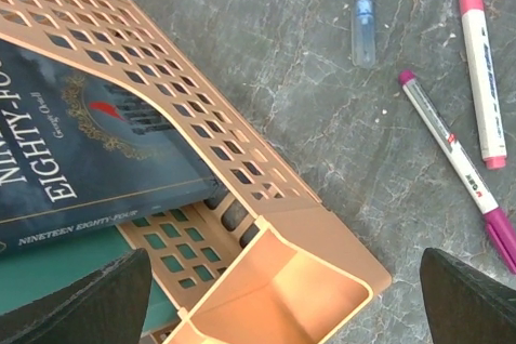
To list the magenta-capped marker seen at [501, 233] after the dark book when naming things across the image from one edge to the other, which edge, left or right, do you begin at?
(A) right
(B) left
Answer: (B) left
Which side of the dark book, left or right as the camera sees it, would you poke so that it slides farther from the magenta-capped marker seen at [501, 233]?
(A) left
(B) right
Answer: (B) right
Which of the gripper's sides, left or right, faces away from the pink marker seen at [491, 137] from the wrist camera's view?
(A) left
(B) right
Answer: (A) left
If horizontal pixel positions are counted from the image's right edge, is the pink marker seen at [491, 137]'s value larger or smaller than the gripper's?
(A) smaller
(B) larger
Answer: (A) smaller
